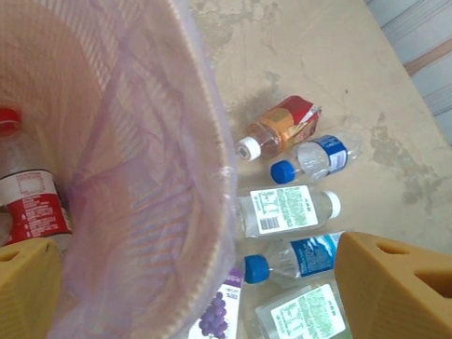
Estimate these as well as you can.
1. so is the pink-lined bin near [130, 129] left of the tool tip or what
Yes.
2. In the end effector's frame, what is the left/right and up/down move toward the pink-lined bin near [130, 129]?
Left: 3.7 cm, then down: 2.7 cm.
